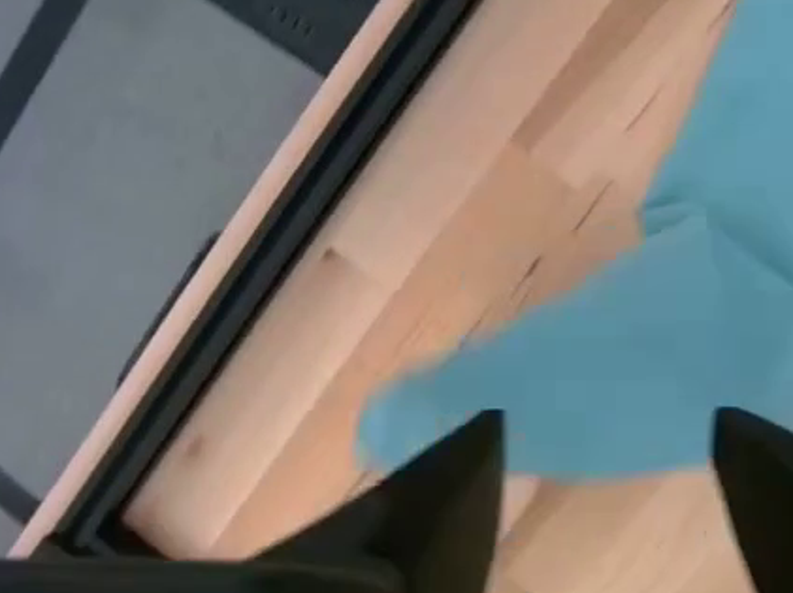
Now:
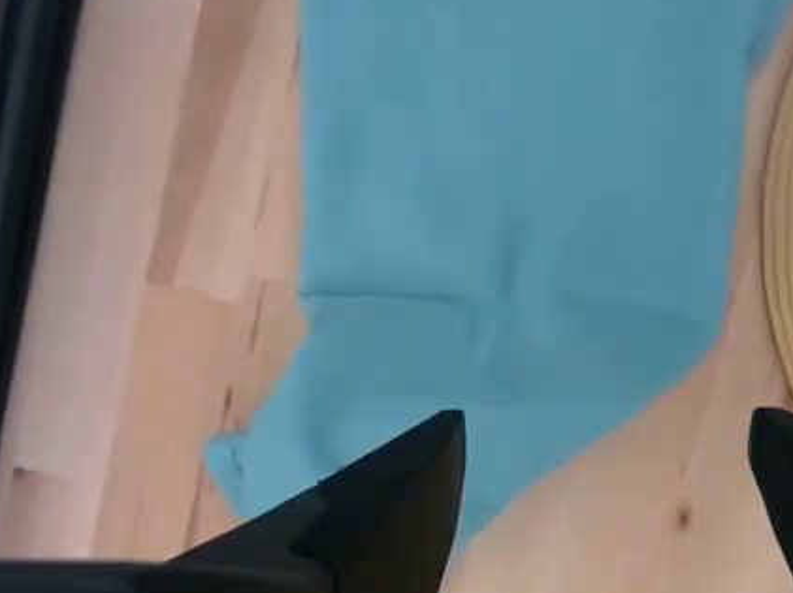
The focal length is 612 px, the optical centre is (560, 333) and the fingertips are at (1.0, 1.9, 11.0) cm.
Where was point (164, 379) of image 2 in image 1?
[487, 227]
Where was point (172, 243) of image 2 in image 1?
[545, 118]
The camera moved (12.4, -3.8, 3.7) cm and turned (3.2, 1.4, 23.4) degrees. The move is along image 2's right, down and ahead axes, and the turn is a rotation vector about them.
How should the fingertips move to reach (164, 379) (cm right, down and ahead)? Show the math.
In image 1: (487, 227)
Lens distortion: small
Corrected for the turn = (487, 227) rotated by (-3.2, -1.4, -23.4) degrees = (444, 301)
Disparity in x = 444 − 164 = 280 px
Pixels from centre = 444 − 560 = -116 px
Depth = (focal length × move right − pixels from centre × move ahead) / disparity = (612 × 12.4 − (-116) × 3.7) / 280 = (7588.8 − (-429.2)) / 280 = 8018 / 280 = 28.6 cm
Right of the camera ≈ -18.7 cm
Down from the camera ≈ 2.2 cm
From the fingertips = (right, down, depth) − fingertips = (-18.7, 2.2, 28.6) − (1.0, 1.9, 11.0) = (-19.7, 0.3, 17.6) cm
Would closing now pinch that exact spot? no
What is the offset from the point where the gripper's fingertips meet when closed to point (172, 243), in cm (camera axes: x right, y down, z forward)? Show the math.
In image 1: (545, 118)
Lens distortion: small
Corrected for the turn = (545, 118) rotated by (-3.2, -1.4, -23.4) degrees = (455, 180)
Disparity in x = 455 − 172 = 283 px
Pixels from centre = 455 − 560 = -105 px
Depth = (focal length × move right − pixels from centre × move ahead) / disparity = (612 × 12.4 − (-105) × 3.7) / 283 = (7588.8 − (-388.5)) / 283 = 7977.3 / 283 = 28.2 cm
Right of the camera ≈ -18.1 cm
Down from the camera ≈ -4.2 cm
From the fingertips = (right, down, depth) − fingertips = (-18.1, -4.2, 28.2) − (1.0, 1.9, 11.0) = (-19.1, -6.1, 17.2) cm
Would closing now pinch that exact spot? no
